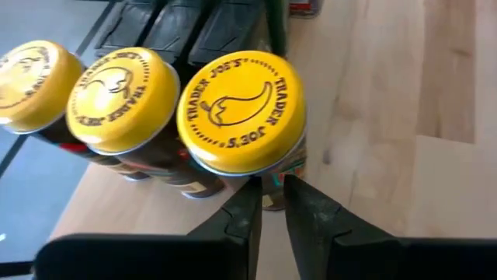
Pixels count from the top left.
Suppose the yellow lid at (242, 104) and the yellow-lidded spice jar at (123, 99) switched positions. On which side of the yellow-lidded spice jar at (123, 99) would the yellow lid at (242, 104) then be, left or right? left
If a robot told to pick up whichever of the yellow-lidded spice jar at (123, 99) or the yellow lid at (242, 104) is on the right grabbed the wrong one, which did it grab? the yellow-lidded spice jar
